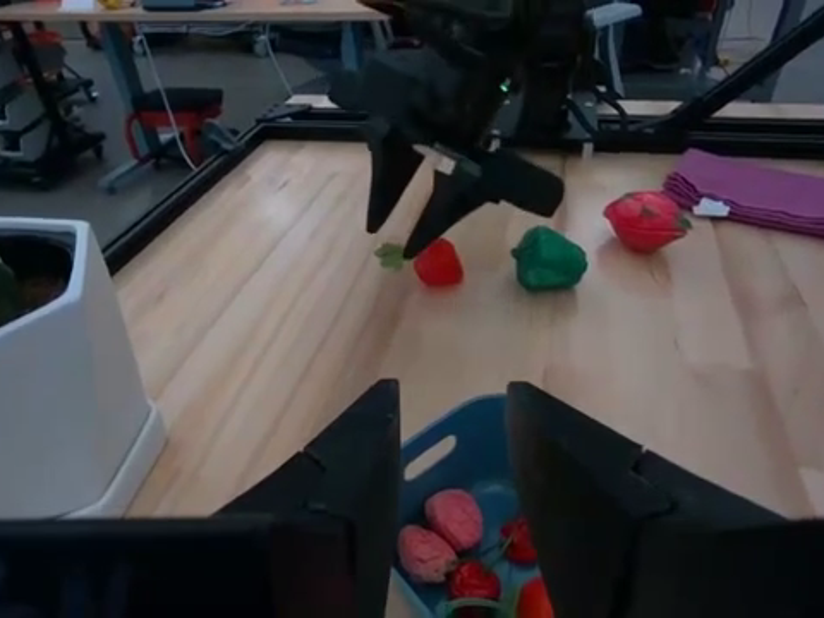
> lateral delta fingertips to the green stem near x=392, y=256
0.8 in to the left, more or less.
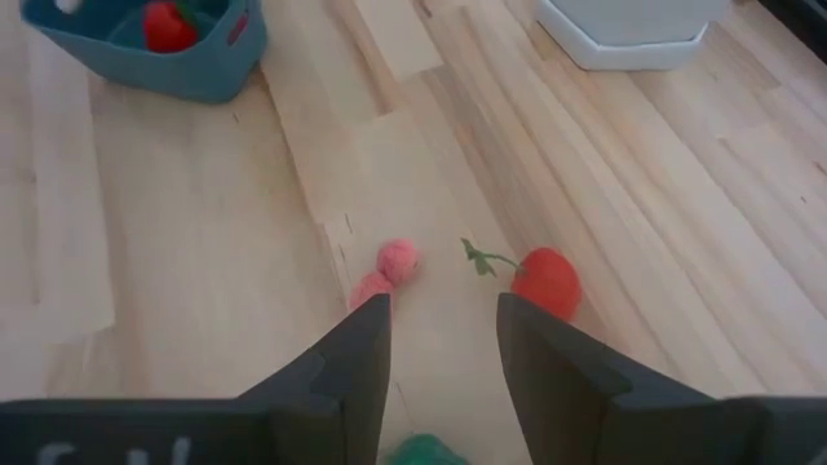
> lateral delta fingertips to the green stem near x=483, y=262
1.4 in to the right, more or less.
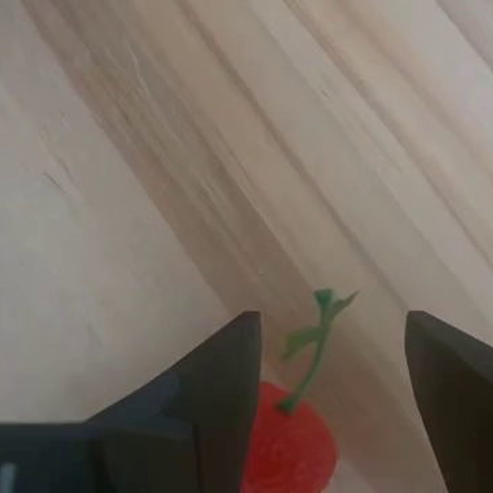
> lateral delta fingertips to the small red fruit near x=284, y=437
0.6 in to the left, more or less.
